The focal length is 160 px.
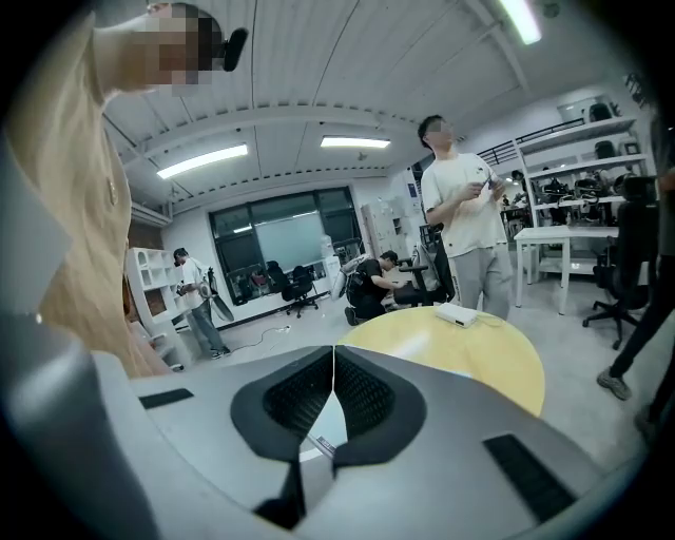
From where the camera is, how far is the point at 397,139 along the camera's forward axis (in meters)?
2.656

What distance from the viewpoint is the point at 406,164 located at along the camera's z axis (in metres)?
3.539

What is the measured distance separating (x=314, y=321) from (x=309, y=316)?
261mm

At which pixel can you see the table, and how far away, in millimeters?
(464,353), 331 millimeters

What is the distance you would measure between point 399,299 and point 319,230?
3.032 meters

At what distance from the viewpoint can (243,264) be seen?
348.2 cm

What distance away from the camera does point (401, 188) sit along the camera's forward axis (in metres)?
4.540

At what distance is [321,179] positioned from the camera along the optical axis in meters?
3.645

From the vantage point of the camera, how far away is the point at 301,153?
2632mm

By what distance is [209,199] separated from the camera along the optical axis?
2894 mm

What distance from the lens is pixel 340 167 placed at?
11.766 feet

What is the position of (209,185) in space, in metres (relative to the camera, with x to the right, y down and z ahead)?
(-2.560, -1.683, 2.528)

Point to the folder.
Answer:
[324,426]

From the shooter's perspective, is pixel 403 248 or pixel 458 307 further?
pixel 403 248

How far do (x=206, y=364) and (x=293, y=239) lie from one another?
10.227ft

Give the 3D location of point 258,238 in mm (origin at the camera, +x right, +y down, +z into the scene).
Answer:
(-1833, -695, 3581)

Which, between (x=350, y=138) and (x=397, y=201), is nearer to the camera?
(x=350, y=138)

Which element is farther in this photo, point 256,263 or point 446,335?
point 256,263

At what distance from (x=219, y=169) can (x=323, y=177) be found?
2.325m
